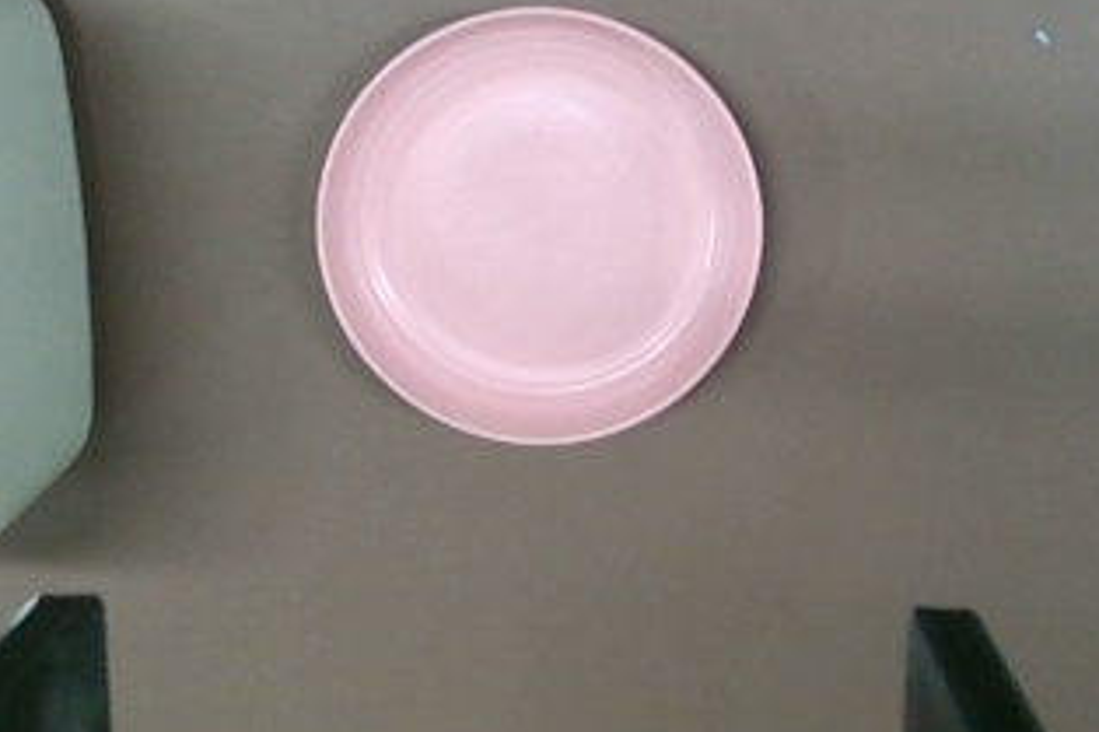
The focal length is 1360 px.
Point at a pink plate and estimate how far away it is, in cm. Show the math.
Location: (540, 225)
Opposite edges: (316, 227), (764, 227)
Span in pixels = 764 − 316 = 448 px
Physical span ≈ 20.2 cm
Depth = focal length × physical span ÷ span in pixels = 1360 × 20.2 ÷ 448 = 61.3 cm
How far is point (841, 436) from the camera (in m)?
0.638
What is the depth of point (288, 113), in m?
0.618
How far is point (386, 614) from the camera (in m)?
0.654
